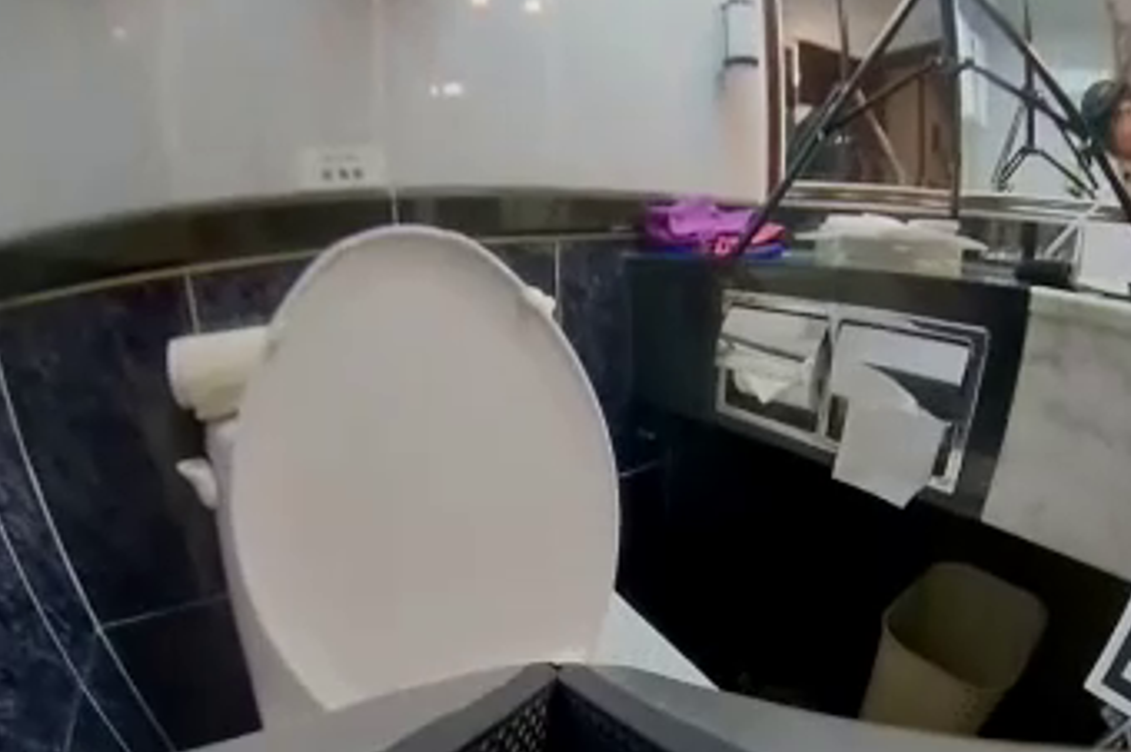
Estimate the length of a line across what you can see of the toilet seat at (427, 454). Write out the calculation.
Real size ≈ 33.6 cm
Edge pixels: (228, 496), (599, 419)
Size in pixels = √((599 - 228)² + (496 - 419)²) = 379 px
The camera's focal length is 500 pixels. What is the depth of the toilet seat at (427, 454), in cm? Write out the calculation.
Distance from the camera = focal length × real size / size in pixels = 500 × 33.6 / 379 = 44.3 cm
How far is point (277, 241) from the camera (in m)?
0.50
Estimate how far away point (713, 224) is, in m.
0.72
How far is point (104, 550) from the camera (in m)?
0.47
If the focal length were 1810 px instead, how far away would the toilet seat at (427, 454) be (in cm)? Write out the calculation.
Distance from the camera = focal length × real size / size in pixels = 1810 × 33.6 / 379 = 160.5 cm
